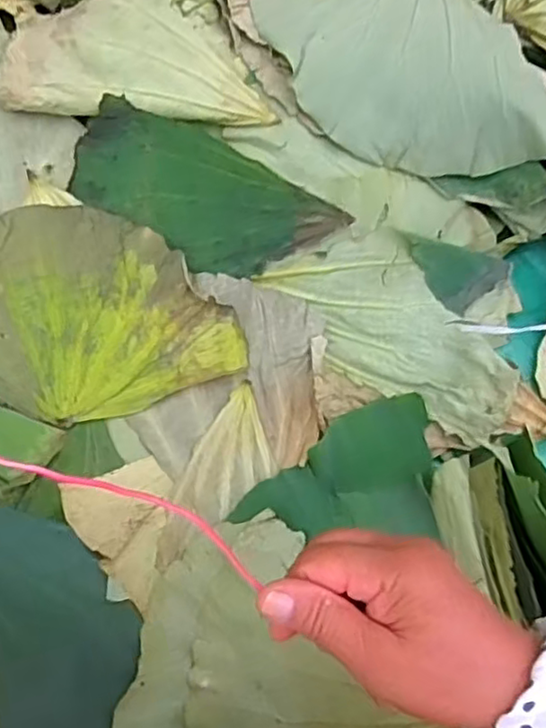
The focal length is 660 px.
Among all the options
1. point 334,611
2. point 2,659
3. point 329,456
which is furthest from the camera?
point 329,456

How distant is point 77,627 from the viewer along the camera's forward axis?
56.9cm

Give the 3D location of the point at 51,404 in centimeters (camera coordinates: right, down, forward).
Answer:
(-26.1, 4.9, 76.5)

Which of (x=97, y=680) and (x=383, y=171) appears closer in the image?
(x=97, y=680)

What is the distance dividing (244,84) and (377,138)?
16.8cm

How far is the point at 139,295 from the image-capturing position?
32.64 inches

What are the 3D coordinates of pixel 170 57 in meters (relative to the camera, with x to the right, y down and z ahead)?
(-0.117, -0.340, 0.767)

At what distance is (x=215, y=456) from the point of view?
778 millimetres

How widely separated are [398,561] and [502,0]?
85.1 centimetres

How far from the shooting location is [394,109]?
0.81 meters

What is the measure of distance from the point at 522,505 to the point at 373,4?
60.4cm

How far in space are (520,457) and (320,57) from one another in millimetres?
510

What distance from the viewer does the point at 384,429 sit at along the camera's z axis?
819 mm

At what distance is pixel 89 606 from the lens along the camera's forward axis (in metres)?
0.59

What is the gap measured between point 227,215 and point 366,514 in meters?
0.40

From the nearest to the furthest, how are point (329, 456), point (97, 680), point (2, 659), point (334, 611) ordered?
point (334, 611) → point (2, 659) → point (97, 680) → point (329, 456)

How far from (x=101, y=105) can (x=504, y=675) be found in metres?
0.70

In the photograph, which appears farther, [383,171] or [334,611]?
[383,171]

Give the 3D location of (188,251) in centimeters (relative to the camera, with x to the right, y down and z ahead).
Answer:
(-10.6, -13.8, 83.1)

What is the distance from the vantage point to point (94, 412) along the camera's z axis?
0.78 metres

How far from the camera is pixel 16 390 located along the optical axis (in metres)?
0.76

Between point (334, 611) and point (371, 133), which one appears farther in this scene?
point (371, 133)

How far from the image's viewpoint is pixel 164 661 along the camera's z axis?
2.167 ft
